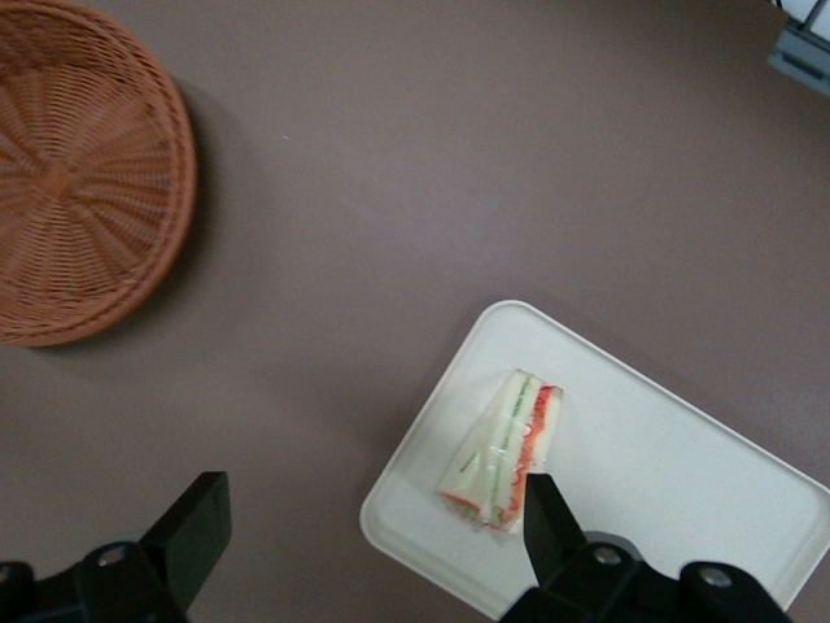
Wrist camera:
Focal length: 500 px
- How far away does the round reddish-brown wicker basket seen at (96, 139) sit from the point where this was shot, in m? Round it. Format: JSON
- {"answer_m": 0.46}
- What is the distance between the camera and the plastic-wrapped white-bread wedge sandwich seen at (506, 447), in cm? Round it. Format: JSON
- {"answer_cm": 40}
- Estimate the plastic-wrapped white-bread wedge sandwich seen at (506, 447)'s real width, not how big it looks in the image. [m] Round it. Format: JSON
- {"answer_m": 0.07}
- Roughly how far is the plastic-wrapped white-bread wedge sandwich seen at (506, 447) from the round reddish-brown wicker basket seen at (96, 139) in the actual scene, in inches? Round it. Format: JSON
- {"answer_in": 18}
